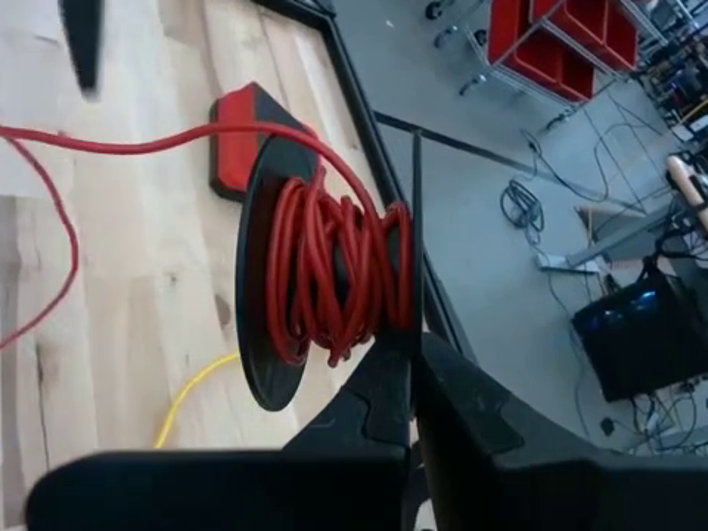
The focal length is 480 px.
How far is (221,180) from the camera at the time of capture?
1.338ft

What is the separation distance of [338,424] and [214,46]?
532 mm

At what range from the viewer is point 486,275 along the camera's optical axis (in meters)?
2.14

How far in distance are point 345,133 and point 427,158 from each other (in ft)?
5.98

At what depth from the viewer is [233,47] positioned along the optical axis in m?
0.53

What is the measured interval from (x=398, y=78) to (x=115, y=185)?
7.948 ft

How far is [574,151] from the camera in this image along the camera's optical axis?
368.3cm

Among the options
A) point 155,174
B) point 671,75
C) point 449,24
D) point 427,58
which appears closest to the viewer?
point 155,174

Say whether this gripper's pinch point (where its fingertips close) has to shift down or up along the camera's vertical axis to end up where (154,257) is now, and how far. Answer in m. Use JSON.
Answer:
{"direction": "up", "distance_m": 0.025}

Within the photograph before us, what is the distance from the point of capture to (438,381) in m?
0.08

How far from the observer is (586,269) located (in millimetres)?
2839

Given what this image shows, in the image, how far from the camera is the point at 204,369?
0.33 m

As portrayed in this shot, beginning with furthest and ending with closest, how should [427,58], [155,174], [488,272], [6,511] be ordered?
[427,58], [488,272], [155,174], [6,511]

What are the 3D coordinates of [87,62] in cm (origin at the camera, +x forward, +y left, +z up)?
(12.9, 7.1, 5.4)

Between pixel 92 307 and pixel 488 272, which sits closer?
pixel 92 307

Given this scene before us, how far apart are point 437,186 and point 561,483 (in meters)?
2.28

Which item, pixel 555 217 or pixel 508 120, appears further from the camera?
pixel 508 120

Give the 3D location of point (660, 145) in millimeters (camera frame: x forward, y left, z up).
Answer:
(5225, -3432, 1349)

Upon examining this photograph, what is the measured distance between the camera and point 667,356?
2102 mm

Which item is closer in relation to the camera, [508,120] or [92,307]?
[92,307]

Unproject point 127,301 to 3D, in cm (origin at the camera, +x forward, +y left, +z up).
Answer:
(32.4, 15.2, -2.4)

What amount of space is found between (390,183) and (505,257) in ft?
6.25

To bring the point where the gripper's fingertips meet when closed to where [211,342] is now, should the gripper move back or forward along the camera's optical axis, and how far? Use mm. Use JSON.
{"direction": "forward", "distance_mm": 238}

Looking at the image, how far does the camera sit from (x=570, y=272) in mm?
2683

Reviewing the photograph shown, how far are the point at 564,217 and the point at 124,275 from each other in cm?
311.0

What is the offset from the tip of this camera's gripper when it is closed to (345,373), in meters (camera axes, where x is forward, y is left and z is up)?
(0.299, 0.020, -0.073)

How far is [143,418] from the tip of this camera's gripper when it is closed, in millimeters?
246
